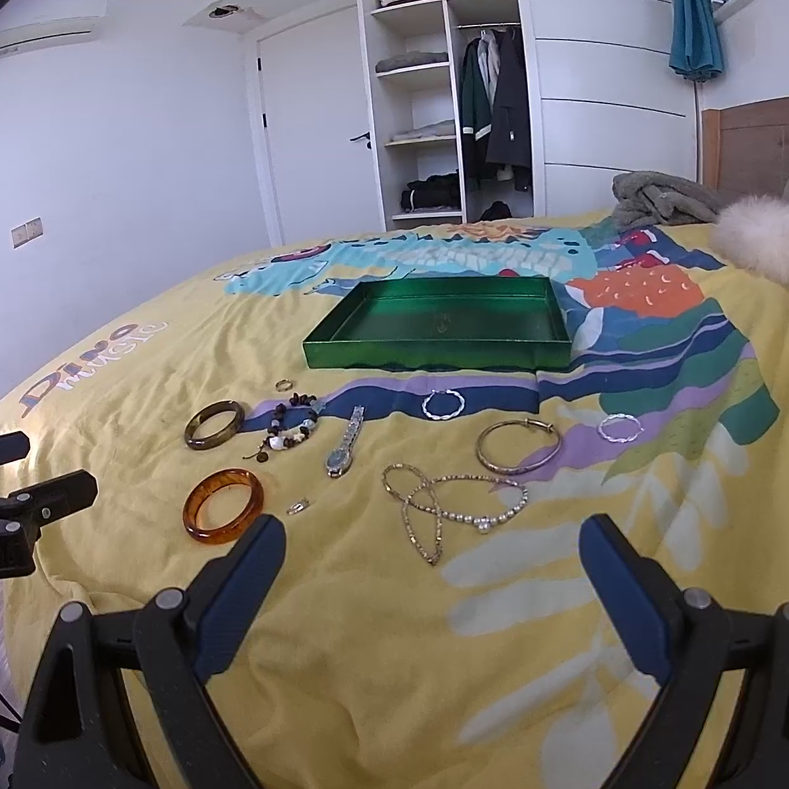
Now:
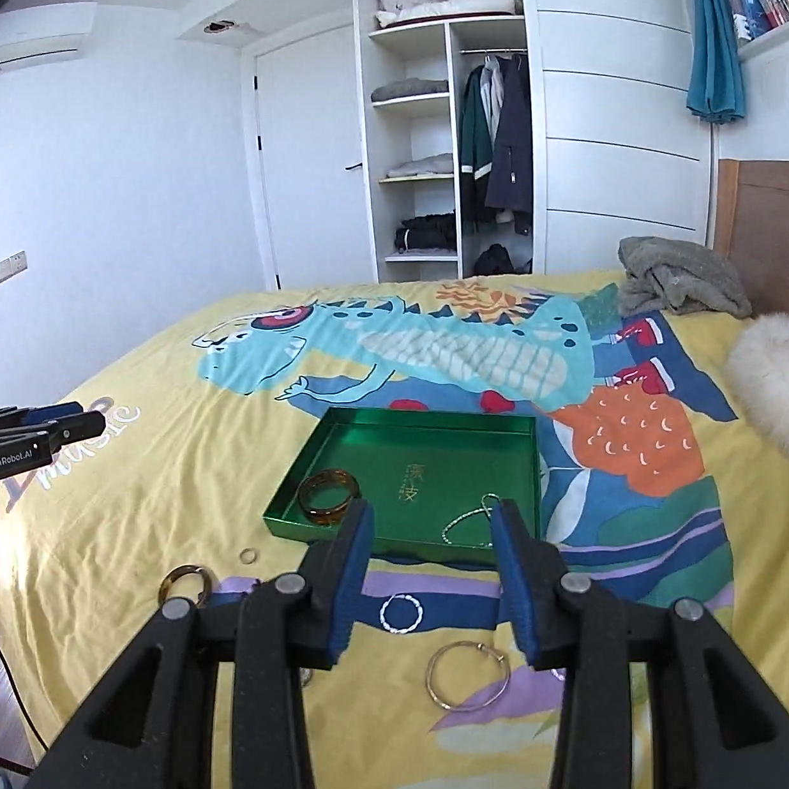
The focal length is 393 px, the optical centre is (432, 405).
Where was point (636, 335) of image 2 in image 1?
[632, 240]
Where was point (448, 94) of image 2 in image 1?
[448, 63]
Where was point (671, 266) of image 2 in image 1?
[659, 185]
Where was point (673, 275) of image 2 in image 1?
[661, 192]
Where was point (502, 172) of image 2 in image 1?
[501, 131]
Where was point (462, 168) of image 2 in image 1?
[463, 130]
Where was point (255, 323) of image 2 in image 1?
[275, 260]
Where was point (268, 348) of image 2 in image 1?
[292, 269]
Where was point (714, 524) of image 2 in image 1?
[721, 323]
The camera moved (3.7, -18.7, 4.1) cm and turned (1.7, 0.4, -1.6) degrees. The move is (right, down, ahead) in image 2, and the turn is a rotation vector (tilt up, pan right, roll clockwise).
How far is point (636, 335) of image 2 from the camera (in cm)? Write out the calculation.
Match in image 1: (632, 240)
Lens distortion: too large to triangulate
Depth ≈ 68.8 cm
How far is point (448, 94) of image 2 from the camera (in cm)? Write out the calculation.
Match in image 1: (448, 63)
Lens distortion: too large to triangulate
Depth ≈ 125.2 cm
